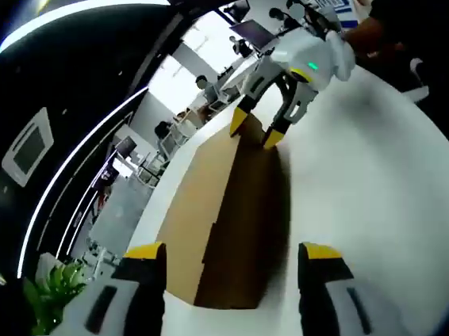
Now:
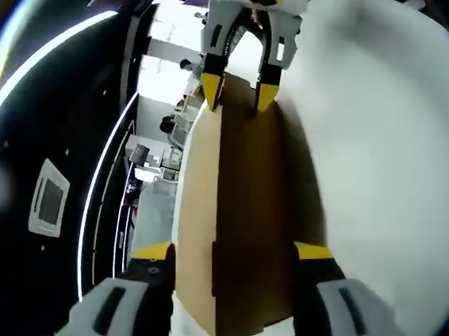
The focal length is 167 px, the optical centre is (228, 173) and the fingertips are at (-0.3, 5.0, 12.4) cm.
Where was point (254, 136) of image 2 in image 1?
[255, 164]
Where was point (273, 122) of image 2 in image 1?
[269, 158]
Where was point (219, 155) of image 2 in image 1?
[230, 172]
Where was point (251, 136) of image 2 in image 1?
[253, 164]
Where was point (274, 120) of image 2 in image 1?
[271, 158]
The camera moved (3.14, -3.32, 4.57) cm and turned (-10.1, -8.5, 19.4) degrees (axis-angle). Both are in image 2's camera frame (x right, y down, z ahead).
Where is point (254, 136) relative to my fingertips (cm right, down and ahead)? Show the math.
Same point in image 1: (255, 164)
Lens distortion: small
Without the rotation = (255, 164) rotated by (10.1, 8.5, -19.4) degrees = (272, 120)
Shift in x = 272 - 254 = 18 px
Pixels from centre = 272 - 228 = 44 px
Depth = (focal length * move right - pixels from centre * move ahead) / shift = (167 * 3.14 - 44 * 4.57) / 18 = (524.38 - 201.08) / 18 = 323.3 / 18 = 18.0 cm
Right of the camera = (x - centre x) * depth / focal length = (254 - 228) * 18.0 / 167 = 2.8 cm
Down from the camera = (y - centre y) * depth / focal length = (136 - 173) * 18.0 / 167 = -4.0 cm
From the fingertips = (right, down, depth) - fingertips = (2.8, -4.0, 18.0) - (-0.3, 5.0, 12.4) = (3.1, -9.0, 5.6) cm
Is that point where the fingertips would close? no
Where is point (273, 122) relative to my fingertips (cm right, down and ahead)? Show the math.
Same point in image 1: (269, 158)
Lens distortion: too large to triangulate
Depth ~ 21.3 cm
Right of the camera ~ 6.0 cm
Down from the camera ~ -6.9 cm
From the fingertips = (right, down, depth) - fingertips = (6.0, -6.9, 21.3) - (-0.3, 5.0, 12.4) = (6.3, -11.9, 8.9) cm
Is that point where the fingertips would close? no
